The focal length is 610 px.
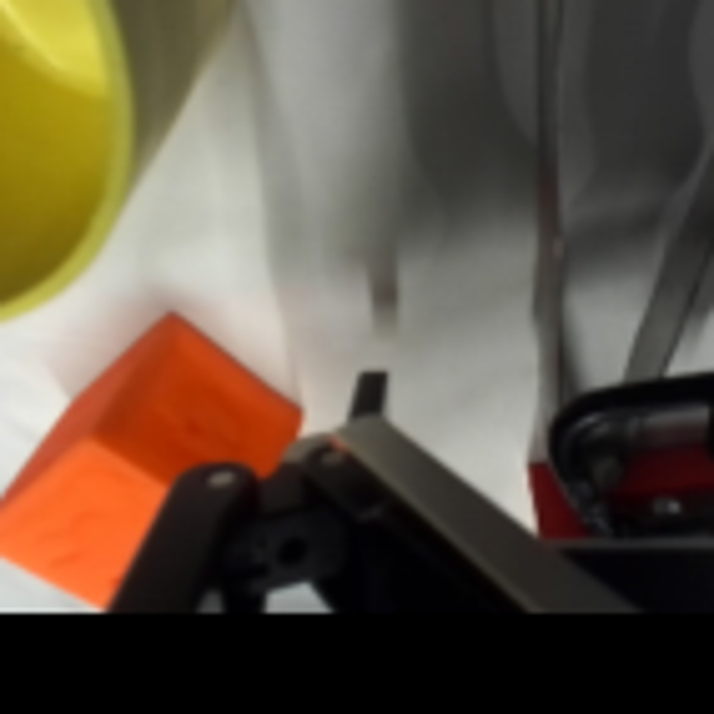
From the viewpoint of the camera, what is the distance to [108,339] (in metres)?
0.200

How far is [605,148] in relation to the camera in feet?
0.477

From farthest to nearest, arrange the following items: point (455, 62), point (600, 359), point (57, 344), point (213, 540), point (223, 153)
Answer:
point (57, 344) → point (600, 359) → point (223, 153) → point (455, 62) → point (213, 540)

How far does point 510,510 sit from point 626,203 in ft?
0.406

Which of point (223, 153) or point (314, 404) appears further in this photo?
point (314, 404)

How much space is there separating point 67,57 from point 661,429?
0.193 metres

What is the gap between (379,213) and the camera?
0.164 m

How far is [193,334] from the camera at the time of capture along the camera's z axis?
0.628ft

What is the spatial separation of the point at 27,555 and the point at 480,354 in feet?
0.449

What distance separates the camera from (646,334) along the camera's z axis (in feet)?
0.578

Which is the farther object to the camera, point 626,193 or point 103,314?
point 103,314

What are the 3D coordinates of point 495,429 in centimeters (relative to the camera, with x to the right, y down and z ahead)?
(4.7, 2.5, 20.5)

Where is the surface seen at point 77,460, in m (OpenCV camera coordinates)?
(-0.066, 0.024, 0.157)

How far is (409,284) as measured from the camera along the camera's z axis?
17.6 centimetres

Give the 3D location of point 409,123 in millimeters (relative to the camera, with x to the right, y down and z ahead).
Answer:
(13, -59, 149)

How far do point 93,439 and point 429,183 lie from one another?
4.08 inches

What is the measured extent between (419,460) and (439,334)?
9.0 cm

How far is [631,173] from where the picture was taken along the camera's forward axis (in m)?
0.148

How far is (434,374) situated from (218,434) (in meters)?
0.067

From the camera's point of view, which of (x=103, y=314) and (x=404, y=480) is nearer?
(x=404, y=480)

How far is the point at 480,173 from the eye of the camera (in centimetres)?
15.4

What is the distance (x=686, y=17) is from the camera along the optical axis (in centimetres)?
12.5

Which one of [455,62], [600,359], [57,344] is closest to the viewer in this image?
[455,62]
